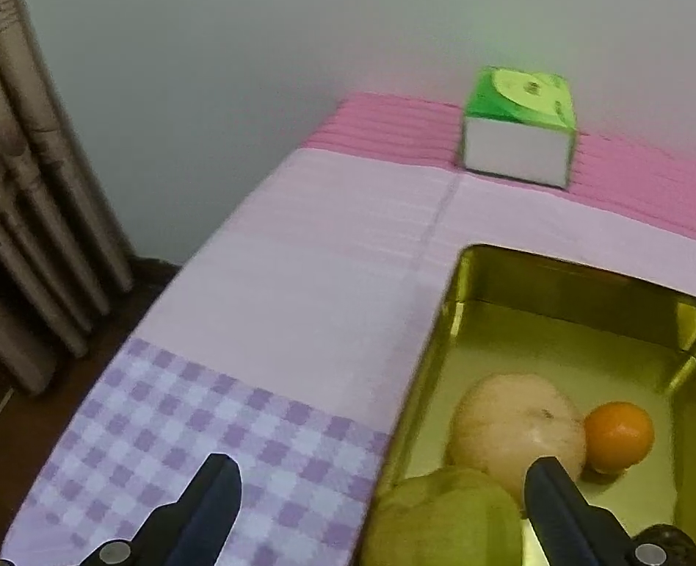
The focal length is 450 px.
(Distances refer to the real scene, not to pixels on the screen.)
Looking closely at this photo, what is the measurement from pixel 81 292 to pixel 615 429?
110.2 centimetres

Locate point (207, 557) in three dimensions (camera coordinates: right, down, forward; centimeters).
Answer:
(-3.1, 5.7, 8.0)

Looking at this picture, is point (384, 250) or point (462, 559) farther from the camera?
point (384, 250)

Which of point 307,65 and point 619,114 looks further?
point 307,65

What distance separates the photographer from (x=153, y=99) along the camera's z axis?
673mm

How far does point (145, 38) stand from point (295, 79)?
0.909ft

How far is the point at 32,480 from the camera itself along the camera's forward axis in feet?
2.553

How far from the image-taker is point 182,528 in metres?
0.076

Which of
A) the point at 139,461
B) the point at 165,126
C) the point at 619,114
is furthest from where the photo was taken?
the point at 165,126

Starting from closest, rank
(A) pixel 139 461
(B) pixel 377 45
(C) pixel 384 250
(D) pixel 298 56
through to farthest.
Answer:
1. (A) pixel 139 461
2. (C) pixel 384 250
3. (B) pixel 377 45
4. (D) pixel 298 56

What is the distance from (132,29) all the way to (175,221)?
42.8 cm

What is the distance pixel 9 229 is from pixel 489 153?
89.3cm

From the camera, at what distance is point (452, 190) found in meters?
0.370

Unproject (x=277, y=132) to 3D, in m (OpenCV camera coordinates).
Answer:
(-0.104, -0.220, 0.631)

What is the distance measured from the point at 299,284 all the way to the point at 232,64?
42.4cm

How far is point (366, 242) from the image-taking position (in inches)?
13.13

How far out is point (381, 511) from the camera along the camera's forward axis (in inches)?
5.93

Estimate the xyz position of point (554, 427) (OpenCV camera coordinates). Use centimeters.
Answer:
(8.7, 5.9, 16.8)

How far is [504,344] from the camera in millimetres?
256

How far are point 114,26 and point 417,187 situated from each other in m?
0.598

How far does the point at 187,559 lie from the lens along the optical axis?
7.3 centimetres

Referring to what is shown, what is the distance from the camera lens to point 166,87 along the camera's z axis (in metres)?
0.643

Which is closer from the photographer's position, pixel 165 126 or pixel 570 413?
pixel 570 413
